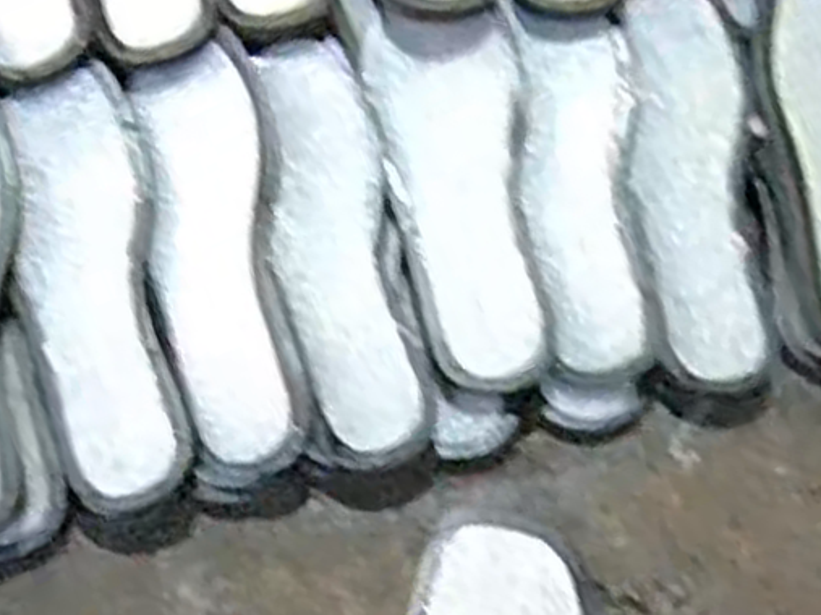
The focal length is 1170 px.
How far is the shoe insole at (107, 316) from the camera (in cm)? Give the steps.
Endpoints: (51, 79), (128, 512)
Real size ≈ 21.9 cm
Apparent size = √((128 - 51)² + (512 - 79)²) = 440 px
Distance = focal length × real size / apparent size = 1170 × 21.9 / 440 = 58.2 cm
